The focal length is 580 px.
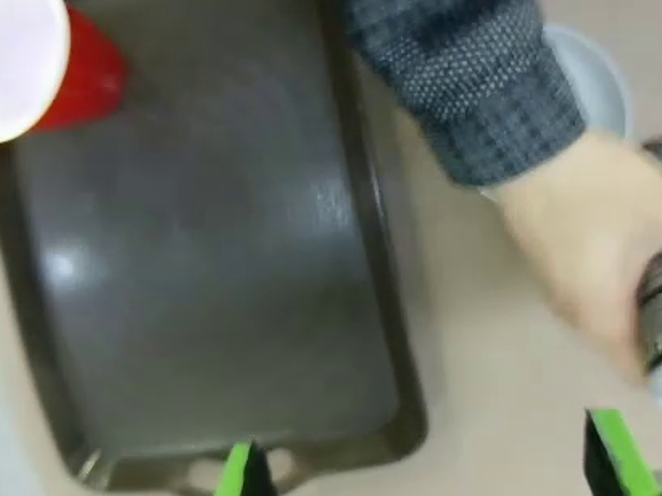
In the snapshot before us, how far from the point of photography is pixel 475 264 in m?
0.382

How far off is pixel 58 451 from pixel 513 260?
0.371 metres

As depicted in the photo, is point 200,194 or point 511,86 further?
point 200,194

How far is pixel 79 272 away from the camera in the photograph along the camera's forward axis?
0.381 m

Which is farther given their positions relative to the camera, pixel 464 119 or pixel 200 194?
pixel 200 194

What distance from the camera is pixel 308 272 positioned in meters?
0.378

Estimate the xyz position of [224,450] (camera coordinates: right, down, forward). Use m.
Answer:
(-0.079, 0.146, 0.404)

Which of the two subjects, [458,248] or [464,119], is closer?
[464,119]

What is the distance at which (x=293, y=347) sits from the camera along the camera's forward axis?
0.388 meters

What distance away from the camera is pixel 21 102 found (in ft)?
0.857

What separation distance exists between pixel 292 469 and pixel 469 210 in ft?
0.714

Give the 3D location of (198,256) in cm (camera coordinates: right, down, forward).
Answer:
(-8.7, 0.6, 37.6)

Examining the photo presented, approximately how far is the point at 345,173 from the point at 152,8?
0.168 m

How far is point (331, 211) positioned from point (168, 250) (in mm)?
110

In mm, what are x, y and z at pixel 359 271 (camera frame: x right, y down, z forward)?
(19, 15, 379)

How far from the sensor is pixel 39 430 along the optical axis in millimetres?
409

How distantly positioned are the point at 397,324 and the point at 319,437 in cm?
10.0

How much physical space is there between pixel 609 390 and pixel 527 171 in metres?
0.240

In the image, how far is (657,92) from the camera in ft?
1.156

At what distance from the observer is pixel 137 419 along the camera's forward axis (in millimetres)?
403

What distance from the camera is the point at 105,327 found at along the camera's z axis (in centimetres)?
38.9
